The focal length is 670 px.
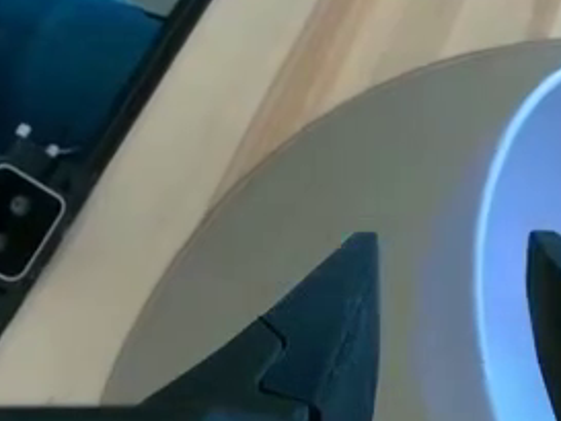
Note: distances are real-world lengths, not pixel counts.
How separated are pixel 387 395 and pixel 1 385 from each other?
0.563 feet

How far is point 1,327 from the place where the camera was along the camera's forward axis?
33.1 centimetres

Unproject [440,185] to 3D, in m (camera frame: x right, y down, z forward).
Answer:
(0.068, -0.010, 0.278)

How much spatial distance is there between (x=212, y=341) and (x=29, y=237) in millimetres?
98

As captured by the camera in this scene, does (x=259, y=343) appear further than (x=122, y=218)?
No

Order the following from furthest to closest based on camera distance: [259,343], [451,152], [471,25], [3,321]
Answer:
[3,321]
[471,25]
[451,152]
[259,343]

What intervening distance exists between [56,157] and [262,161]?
100 millimetres

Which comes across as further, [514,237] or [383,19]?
[383,19]

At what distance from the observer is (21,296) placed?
0.333m

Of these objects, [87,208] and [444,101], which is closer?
[444,101]

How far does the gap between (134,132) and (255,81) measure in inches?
2.63

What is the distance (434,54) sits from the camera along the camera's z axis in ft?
1.010

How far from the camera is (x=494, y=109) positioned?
28.3 cm

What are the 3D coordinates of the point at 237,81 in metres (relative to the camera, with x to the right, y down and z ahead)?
(-0.021, -0.066, 0.344)

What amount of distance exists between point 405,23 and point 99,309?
0.194 m

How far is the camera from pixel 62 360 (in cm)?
31.3

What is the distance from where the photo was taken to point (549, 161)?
15.6 cm

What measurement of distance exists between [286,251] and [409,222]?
0.055 metres

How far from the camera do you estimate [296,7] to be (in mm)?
351

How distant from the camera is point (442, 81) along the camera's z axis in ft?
0.981

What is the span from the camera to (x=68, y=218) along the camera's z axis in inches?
13.37

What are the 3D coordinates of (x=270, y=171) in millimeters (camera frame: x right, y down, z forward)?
(-3, -18, 313)

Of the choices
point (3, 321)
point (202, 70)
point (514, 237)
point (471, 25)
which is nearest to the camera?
point (514, 237)
